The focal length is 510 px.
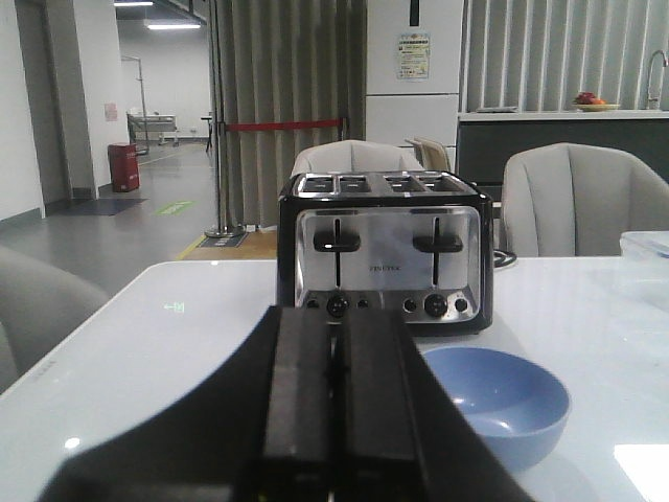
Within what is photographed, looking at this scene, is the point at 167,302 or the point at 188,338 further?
the point at 167,302

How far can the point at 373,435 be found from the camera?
0.245 feet

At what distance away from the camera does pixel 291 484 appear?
71 mm

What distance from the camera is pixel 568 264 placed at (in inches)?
35.76

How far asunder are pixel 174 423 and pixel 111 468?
0.038 ft

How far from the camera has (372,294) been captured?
60.9cm

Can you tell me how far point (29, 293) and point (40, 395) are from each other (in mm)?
246

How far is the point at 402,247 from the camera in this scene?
59.8cm

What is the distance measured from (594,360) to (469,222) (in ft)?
0.67

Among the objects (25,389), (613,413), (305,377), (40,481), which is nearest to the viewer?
(305,377)

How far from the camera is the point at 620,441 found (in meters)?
0.43

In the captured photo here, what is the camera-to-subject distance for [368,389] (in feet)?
0.28

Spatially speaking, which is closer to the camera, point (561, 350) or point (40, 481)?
point (40, 481)

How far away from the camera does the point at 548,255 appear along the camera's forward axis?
136.8cm

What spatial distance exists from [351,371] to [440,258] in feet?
1.72

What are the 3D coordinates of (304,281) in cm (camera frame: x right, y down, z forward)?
(-3.6, 6.4, 60.2)

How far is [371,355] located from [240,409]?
28 millimetres

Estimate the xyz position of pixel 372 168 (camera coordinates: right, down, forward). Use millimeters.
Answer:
(116, -182, 1584)

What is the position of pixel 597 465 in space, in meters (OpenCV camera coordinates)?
(0.206, 0.187, 0.407)

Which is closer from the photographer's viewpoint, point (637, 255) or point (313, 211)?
point (313, 211)

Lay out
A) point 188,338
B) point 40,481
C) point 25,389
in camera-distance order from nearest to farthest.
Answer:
1. point 40,481
2. point 25,389
3. point 188,338

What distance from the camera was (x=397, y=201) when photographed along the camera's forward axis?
587 mm

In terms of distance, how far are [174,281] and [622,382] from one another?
644mm
